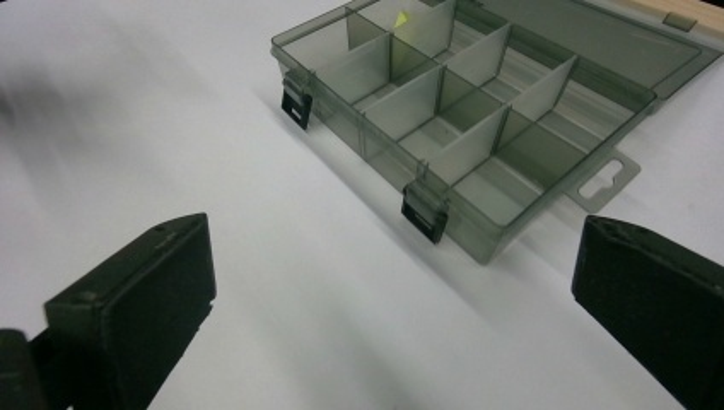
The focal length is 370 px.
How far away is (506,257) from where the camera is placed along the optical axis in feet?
0.635

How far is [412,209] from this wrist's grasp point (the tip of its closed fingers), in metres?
0.086

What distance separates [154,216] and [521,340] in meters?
0.212

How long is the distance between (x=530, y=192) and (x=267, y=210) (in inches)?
6.05

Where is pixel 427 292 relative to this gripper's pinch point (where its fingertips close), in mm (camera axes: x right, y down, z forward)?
(24, 38, 73)

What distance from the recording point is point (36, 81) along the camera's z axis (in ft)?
1.012

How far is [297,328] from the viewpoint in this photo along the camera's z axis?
179 millimetres

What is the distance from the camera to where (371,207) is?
21.7 cm

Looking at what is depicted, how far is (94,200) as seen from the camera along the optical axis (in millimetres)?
232

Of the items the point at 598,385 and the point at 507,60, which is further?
the point at 507,60

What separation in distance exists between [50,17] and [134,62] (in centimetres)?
14.1

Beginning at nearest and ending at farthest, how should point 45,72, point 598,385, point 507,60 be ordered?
1. point 598,385
2. point 507,60
3. point 45,72

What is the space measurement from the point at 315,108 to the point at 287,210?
0.252ft

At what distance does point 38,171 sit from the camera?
24.9cm

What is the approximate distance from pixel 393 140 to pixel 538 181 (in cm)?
9.2

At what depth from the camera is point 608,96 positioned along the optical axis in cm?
21.8

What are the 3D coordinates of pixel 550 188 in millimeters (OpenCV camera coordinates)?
(84, -7, 164)

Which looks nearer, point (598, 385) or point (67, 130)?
point (598, 385)

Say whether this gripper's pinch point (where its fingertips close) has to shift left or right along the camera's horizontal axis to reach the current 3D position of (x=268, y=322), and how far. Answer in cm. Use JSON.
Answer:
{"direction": "left", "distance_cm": 5.4}

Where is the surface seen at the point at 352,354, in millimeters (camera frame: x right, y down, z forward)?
(-4, 69, 171)

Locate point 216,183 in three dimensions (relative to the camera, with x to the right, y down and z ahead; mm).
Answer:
(-92, -13, 234)

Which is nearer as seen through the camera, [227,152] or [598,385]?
[598,385]

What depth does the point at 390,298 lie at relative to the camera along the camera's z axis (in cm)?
18.5

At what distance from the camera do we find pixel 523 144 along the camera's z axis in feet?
0.692

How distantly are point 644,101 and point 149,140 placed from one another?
0.311 metres

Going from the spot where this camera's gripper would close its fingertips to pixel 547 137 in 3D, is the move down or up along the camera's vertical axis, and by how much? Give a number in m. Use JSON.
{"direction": "up", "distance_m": 0.041}

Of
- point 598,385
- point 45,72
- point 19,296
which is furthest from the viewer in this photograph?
point 45,72
